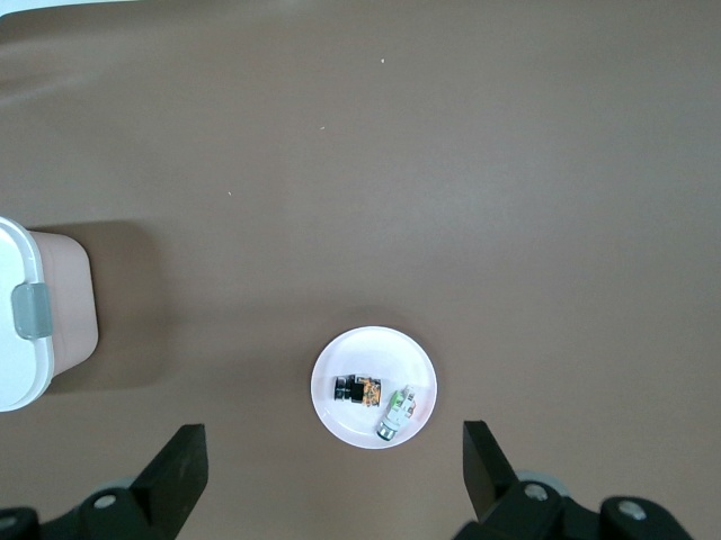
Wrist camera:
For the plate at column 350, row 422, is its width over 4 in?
Yep
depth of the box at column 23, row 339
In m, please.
Approximately 0.510 m
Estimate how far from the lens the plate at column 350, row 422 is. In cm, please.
Approximately 65.7 cm
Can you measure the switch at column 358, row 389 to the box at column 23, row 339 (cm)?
Approximately 42.4 cm
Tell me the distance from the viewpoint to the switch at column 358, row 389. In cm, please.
Approximately 63.3 cm
